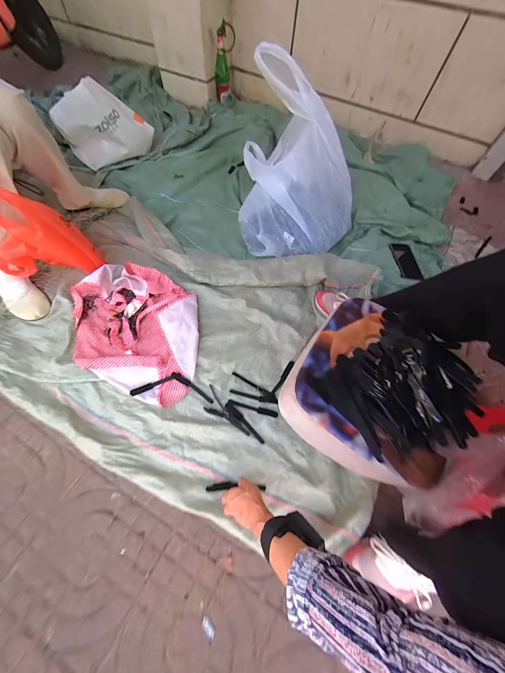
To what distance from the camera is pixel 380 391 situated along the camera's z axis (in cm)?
33.9

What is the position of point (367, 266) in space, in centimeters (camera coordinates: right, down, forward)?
(37.0, -22.4, 76.2)

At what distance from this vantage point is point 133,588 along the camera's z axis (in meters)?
0.476

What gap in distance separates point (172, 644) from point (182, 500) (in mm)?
231

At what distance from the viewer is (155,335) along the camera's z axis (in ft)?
2.303

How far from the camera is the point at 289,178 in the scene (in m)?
0.814

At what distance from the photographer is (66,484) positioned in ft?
1.784

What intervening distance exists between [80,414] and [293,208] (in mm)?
893

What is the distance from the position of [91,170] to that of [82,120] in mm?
200

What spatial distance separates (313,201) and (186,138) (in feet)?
2.607

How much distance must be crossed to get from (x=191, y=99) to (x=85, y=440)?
1.739 metres

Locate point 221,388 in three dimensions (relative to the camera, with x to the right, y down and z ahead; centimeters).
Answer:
(-8.3, 14.1, 64.1)

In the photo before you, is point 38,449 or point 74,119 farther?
point 74,119

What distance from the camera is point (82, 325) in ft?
2.304

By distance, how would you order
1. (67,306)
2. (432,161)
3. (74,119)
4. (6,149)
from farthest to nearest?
1. (432,161)
2. (74,119)
3. (67,306)
4. (6,149)

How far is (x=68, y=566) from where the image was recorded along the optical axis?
488 mm

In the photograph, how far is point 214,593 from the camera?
0.470m

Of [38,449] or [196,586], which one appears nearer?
[196,586]

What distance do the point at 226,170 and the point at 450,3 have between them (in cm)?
90.0

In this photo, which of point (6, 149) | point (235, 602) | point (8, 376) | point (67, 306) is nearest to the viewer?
point (235, 602)

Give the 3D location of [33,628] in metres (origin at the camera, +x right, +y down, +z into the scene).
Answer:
(-0.417, 0.555, 0.449)

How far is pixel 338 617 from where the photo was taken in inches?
9.02

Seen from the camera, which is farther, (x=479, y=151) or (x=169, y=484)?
(x=479, y=151)
